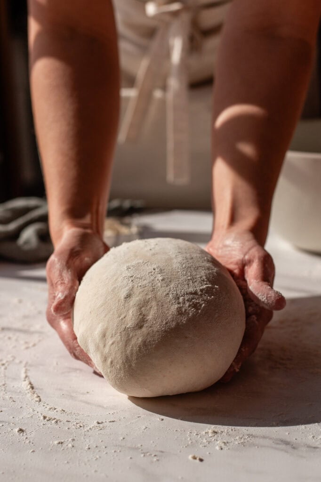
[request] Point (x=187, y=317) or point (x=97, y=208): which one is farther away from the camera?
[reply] Point (x=97, y=208).
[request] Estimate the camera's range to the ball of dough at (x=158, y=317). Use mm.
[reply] 872 millimeters.
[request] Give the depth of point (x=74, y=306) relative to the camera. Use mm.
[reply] 946 millimeters.
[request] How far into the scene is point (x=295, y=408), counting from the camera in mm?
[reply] 879 millimeters.
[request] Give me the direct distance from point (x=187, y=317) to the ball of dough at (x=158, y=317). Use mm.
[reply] 29 millimeters.
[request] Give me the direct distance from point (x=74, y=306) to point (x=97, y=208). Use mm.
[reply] 191 millimeters.
